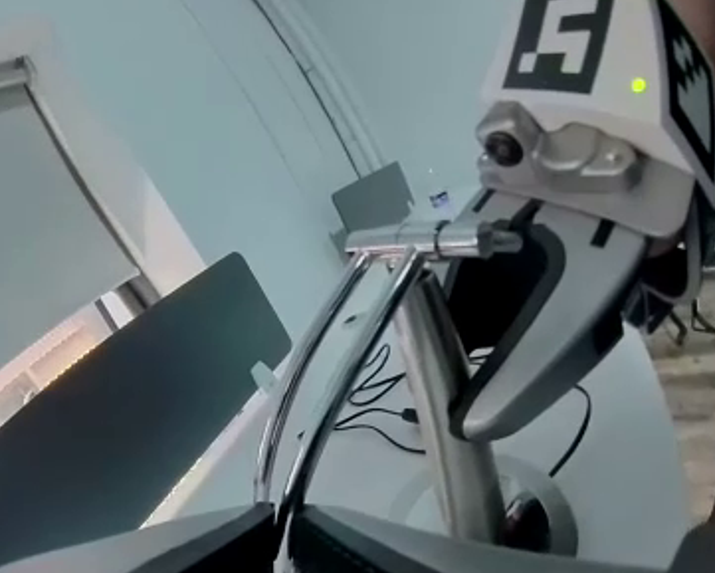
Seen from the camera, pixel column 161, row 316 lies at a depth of 397 millimetres.
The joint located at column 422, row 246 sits 97 millimetres from the camera.
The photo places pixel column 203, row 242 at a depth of 583 millimetres.
